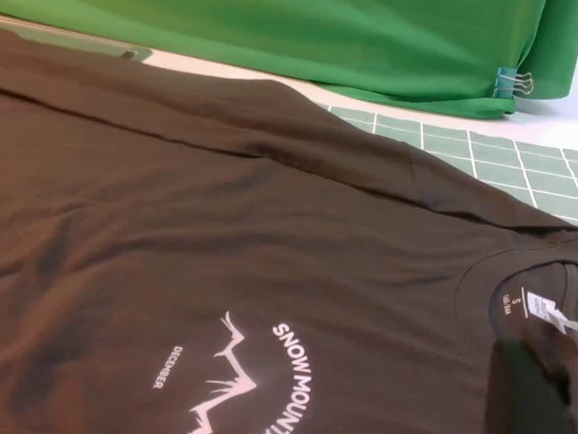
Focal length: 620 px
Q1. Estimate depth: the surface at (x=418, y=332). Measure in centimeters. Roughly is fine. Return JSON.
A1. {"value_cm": 36}

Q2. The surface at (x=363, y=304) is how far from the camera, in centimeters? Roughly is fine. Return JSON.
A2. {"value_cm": 37}

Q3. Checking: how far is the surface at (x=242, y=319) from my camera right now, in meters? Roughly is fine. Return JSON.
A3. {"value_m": 0.35}

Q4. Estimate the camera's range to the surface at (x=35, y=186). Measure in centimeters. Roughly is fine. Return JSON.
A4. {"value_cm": 44}

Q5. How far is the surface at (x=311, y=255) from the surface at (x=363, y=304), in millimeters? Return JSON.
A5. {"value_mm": 55}

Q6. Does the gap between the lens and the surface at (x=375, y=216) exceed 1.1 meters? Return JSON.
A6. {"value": false}

